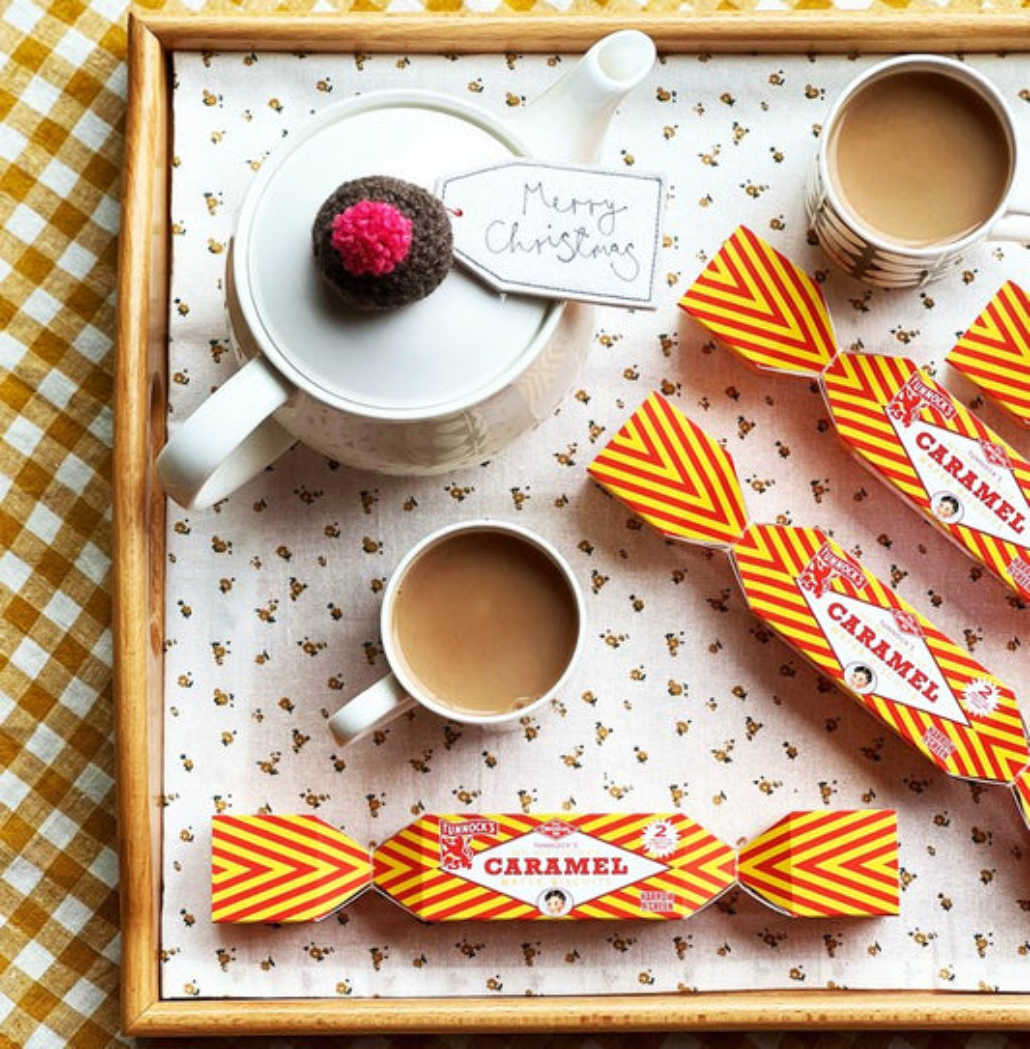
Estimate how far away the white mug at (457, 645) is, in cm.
87.1
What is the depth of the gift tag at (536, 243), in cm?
72.9
